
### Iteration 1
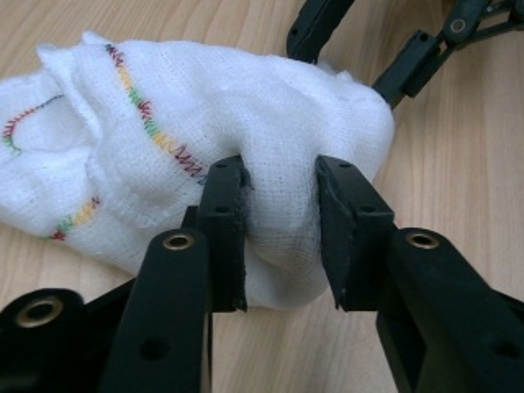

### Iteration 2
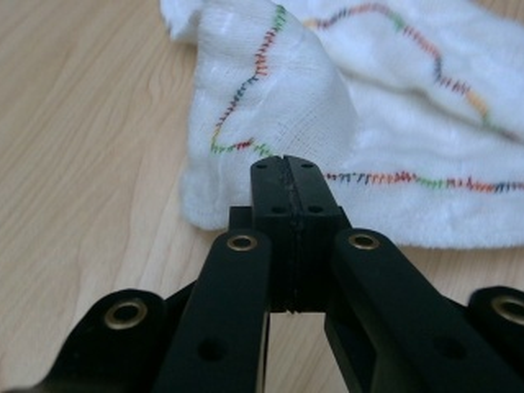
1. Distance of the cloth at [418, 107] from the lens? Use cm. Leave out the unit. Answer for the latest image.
17.5
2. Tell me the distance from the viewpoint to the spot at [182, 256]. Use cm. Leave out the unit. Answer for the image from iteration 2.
15.8
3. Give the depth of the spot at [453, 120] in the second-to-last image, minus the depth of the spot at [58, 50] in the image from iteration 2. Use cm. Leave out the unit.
-5.3
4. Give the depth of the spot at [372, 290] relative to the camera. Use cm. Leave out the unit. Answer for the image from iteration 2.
6.3
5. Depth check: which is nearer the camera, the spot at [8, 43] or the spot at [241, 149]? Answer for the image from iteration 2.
spot at [241, 149]
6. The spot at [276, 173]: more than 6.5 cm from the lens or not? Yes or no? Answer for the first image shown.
Yes
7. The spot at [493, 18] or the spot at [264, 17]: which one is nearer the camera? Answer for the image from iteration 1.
spot at [493, 18]
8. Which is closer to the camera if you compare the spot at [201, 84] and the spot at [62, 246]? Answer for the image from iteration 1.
spot at [201, 84]
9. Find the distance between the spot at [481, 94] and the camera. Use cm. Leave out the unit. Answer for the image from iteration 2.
16.8
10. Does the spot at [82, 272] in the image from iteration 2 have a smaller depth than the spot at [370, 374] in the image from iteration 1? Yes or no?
No
